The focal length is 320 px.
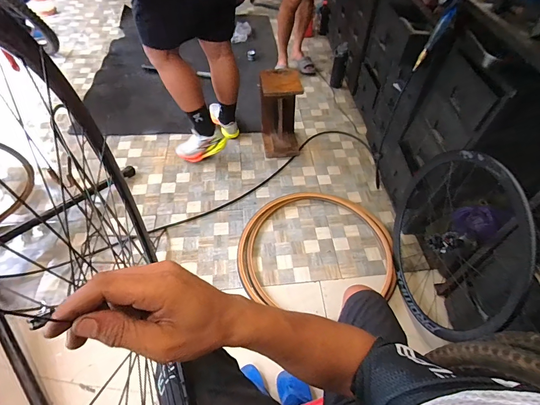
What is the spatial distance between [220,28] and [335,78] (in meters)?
1.058

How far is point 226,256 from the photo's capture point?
134.5 cm

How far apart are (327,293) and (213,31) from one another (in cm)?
118.9

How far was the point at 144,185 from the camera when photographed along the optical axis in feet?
5.229

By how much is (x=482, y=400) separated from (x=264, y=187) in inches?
54.96

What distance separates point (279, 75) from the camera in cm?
157.6

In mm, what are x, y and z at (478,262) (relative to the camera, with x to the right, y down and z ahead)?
(613, 177, 890)

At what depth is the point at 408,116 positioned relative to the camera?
1.365m

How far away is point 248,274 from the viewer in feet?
4.201

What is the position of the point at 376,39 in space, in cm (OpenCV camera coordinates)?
(58.1, -88.7, 168.4)

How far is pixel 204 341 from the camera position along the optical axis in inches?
10.52

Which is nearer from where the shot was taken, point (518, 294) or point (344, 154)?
point (518, 294)

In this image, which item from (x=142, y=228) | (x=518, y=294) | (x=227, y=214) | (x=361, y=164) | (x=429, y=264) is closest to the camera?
(x=142, y=228)

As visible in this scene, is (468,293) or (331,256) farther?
(331,256)

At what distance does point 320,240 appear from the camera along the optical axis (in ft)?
4.554

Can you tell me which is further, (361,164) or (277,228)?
(361,164)

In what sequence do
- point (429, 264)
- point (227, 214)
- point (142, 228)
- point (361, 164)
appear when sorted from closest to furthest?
point (142, 228), point (429, 264), point (227, 214), point (361, 164)

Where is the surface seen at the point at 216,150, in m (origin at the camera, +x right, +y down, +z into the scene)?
(-0.265, -0.257, 1.596)

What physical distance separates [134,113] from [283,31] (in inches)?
42.91

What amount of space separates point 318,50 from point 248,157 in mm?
1374

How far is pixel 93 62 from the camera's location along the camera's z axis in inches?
89.15

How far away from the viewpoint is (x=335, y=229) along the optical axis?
4.673ft

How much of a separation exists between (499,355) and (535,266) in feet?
0.809
